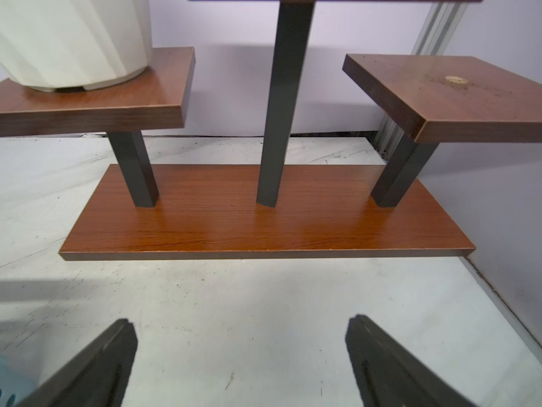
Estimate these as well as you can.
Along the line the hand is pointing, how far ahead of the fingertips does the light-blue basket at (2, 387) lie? 18 millimetres.
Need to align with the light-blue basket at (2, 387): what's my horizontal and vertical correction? Left by 155 millimetres, down by 81 millimetres.
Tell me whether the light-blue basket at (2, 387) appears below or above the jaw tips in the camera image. Below.
